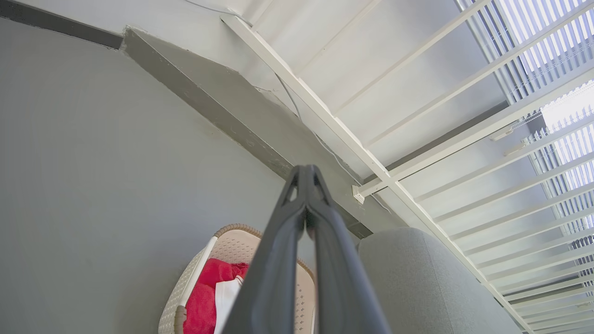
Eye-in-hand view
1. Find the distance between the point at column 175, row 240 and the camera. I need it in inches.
18 inches
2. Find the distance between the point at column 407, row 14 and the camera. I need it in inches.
30 inches
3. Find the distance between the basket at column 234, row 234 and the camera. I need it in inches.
17 inches
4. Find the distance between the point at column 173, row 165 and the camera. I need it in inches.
21 inches
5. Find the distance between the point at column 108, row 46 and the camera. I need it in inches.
22 inches
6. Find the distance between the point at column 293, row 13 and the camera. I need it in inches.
28 inches
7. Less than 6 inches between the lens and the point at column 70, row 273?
no
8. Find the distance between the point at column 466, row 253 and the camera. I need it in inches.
47 inches
